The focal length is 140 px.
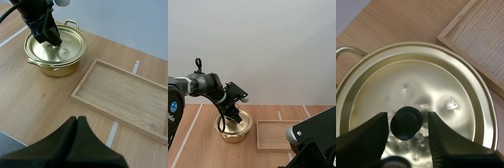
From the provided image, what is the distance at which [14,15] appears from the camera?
0.59m

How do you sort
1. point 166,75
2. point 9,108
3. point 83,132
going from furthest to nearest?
point 166,75 > point 9,108 > point 83,132

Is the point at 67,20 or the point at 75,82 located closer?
the point at 75,82

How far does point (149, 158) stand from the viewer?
0.949 ft

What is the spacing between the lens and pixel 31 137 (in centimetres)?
30.8

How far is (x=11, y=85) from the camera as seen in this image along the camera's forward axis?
0.39m

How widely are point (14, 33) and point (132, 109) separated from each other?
19.45 inches

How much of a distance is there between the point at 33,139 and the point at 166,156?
0.30m

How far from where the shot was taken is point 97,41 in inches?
20.49

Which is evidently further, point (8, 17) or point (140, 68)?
point (8, 17)

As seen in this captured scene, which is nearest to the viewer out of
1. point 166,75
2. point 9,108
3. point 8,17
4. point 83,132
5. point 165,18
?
point 83,132

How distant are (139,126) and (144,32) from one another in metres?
0.32

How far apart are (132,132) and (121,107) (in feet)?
0.22

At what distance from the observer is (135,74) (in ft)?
1.31

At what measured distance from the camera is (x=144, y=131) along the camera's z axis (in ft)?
1.01

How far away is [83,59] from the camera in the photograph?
0.46m

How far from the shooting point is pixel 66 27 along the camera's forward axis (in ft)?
1.41

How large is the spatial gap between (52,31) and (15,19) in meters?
0.34

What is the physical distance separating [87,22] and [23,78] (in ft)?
1.03

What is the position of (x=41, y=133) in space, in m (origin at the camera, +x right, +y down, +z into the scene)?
(-0.097, 0.114, 0.313)

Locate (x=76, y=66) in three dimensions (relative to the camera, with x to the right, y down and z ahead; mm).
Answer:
(-22, -52, 400)

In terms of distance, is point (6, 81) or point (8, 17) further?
point (8, 17)

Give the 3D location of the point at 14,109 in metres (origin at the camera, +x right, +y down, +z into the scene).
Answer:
(-0.170, 0.064, 0.345)
